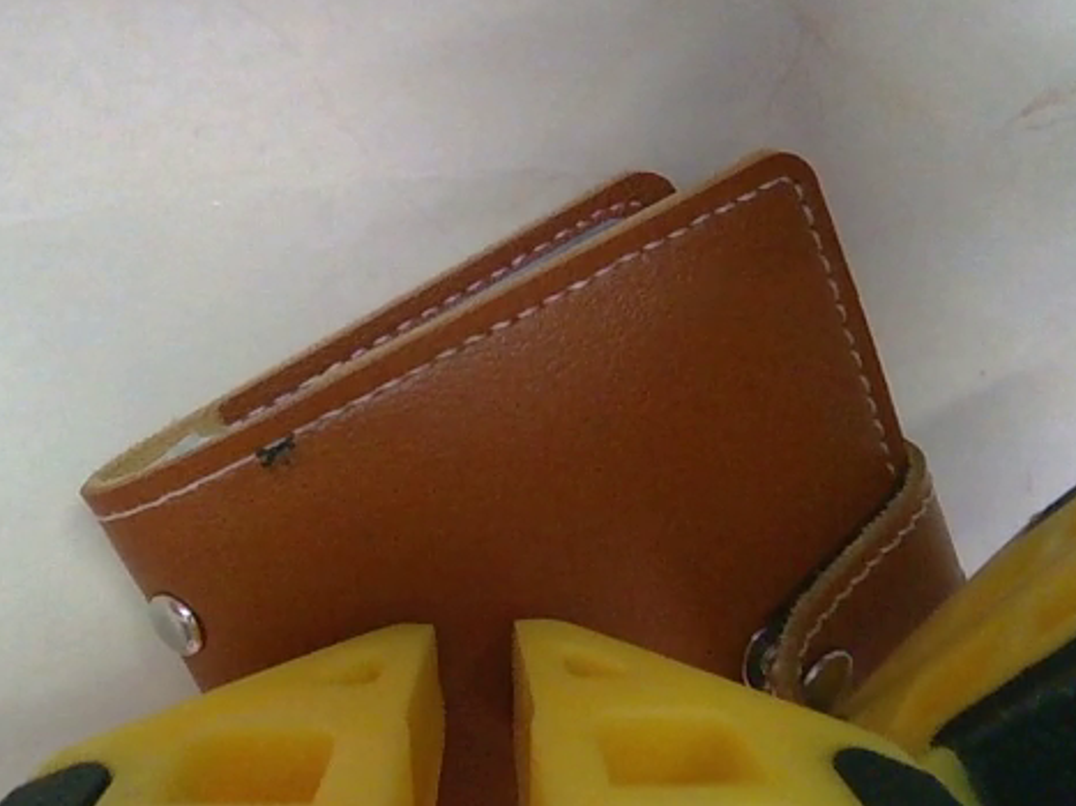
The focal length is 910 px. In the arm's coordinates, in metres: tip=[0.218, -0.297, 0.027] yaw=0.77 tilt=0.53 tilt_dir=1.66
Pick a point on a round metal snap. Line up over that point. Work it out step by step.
Round metal snap: pixel (180, 629)
Spot straight below the gripper: (472, 662)
Gap right in the picture ~ -0.029 m
Gap up in the picture ~ 0.007 m
Picture right, in the arm's axes = (cos(yaw), sin(yaw)) = (cos(0.77), sin(0.77)) = (0.718, 0.696)
Picture up, in the arm's axes = (-sin(yaw), cos(yaw)) = (-0.696, 0.718)
Move = gap right * picture right + gap up * picture up = -0.029 * (0.718, 0.696) + 0.007 * (-0.696, 0.718) = (-0.026, -0.015) m
Goal = tip + move = (0.218, -0.297) + (-0.026, -0.015) = (0.192, -0.312) m
Length of the move = sqrt((-0.026)**2 + (-0.015)**2) = 0.030 m
Already lined up (within 0.02 m)? 0.030 >= 0.02, so no
